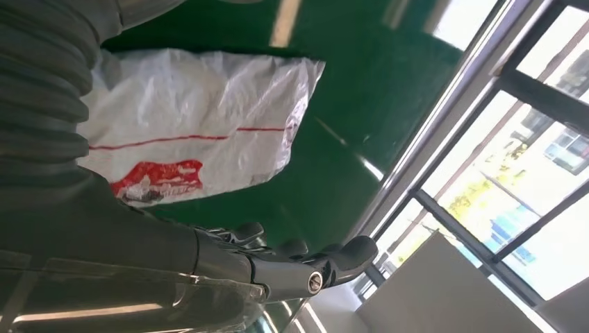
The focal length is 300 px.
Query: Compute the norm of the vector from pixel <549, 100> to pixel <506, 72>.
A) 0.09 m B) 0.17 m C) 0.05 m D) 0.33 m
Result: D
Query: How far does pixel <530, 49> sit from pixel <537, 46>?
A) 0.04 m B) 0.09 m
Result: A
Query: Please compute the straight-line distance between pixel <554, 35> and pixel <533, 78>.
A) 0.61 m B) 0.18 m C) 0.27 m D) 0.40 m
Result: C
